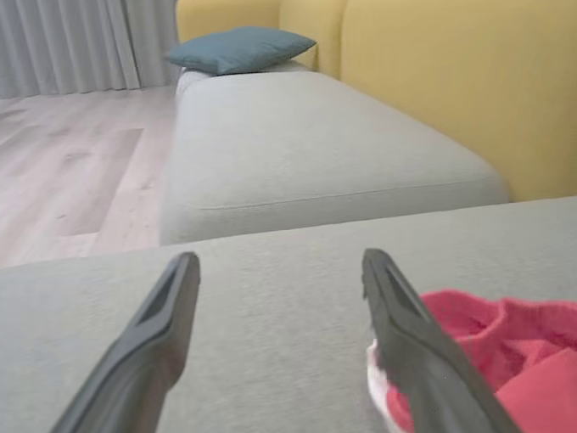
The point at <148, 352> lies at roughly 7.2 cm from the camera.
When the point at <60, 52> and the point at <294, 29> are compared by distance to the camera, the closer is the point at <294, 29>.
The depth at the point at <64, 289> is 36.6 cm.
From where the picture was taken, the point at <529, 241> is about 39.3 cm away.
Of the point at <38, 56> and the point at <465, 70>, the one with the larger depth is the point at <38, 56>.
distance from the point at <60, 52> to the point at <148, 352> is roughly 388.3 cm
